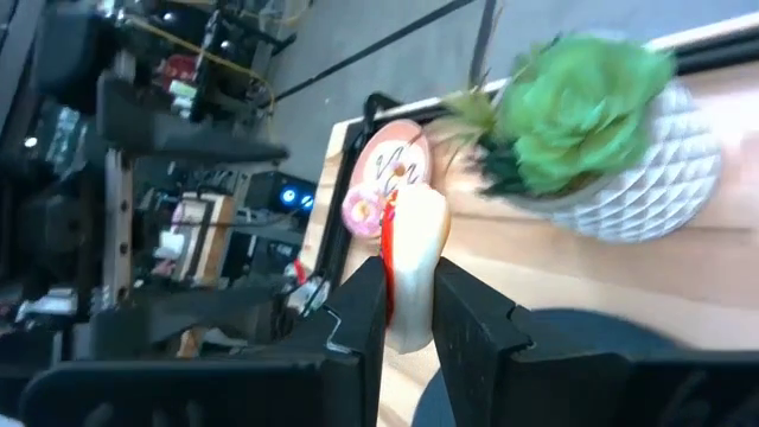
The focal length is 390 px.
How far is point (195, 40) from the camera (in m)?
3.856
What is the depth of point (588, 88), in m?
0.226
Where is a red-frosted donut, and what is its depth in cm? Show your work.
Pixel: (362, 202)
Edge pixels: (362, 184), (362, 237)
Size in the image = 237 − 184 = 53 px
Actual size ≈ 8.2 cm
Depth = focal length × actual size / size in the image = 390 × 8.2 / 53 = 60.3 cm
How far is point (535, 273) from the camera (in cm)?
38.9
